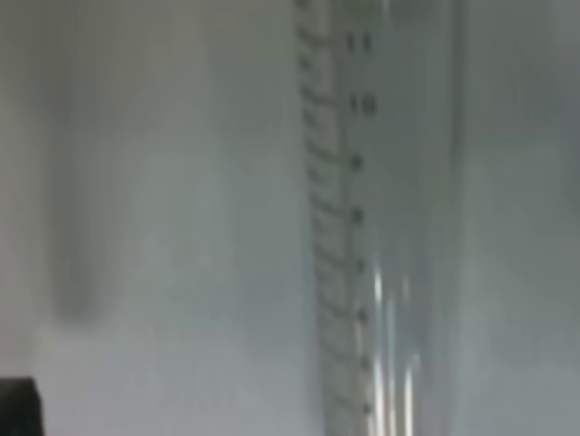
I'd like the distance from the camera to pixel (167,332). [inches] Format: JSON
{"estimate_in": 5.3}
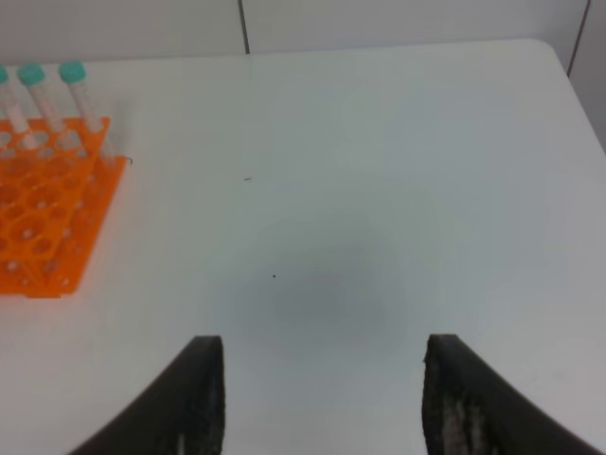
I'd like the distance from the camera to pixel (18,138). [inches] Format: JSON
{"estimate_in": 20.8}
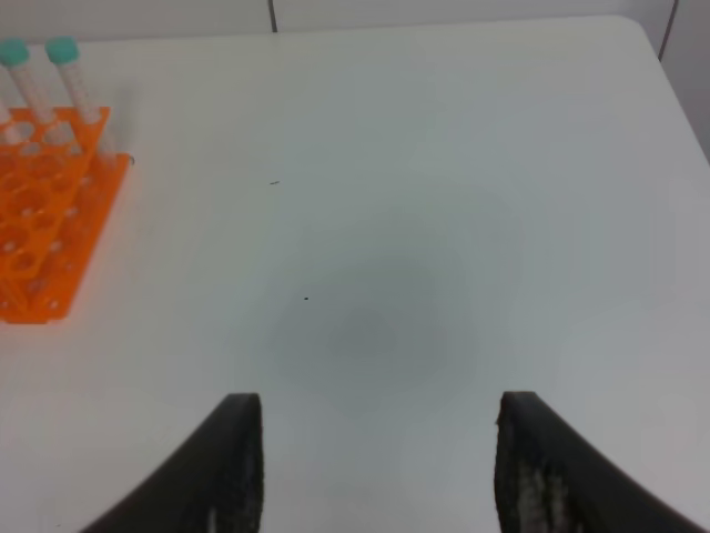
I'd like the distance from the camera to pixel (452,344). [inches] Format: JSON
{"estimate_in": 16.8}
